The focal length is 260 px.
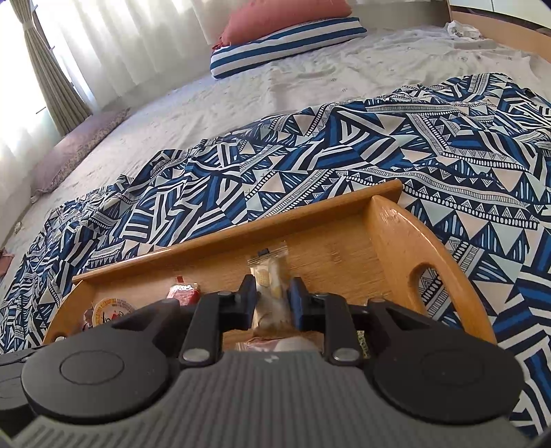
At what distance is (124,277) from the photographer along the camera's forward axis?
23.3 centimetres

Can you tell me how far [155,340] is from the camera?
2.39 inches

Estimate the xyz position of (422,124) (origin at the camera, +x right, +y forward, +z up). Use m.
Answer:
(0.179, 0.256, 0.114)

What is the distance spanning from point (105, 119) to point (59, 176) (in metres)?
0.472

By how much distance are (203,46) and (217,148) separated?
111.5 cm

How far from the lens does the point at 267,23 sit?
793 millimetres

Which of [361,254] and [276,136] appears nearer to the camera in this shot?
[361,254]

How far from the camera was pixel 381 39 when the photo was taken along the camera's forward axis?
0.710 meters

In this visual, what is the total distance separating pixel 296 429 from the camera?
35 mm

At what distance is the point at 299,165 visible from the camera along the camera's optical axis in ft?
0.943

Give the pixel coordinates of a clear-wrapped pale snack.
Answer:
(270, 286)

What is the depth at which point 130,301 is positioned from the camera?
217 mm

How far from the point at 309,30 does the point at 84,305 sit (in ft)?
3.440

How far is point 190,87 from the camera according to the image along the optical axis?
3.297 ft

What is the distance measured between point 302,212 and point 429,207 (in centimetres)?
11.2

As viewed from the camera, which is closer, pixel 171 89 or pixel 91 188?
pixel 91 188

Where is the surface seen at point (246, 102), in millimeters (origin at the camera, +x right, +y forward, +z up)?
(-61, 546, 271)

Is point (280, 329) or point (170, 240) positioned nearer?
point (280, 329)
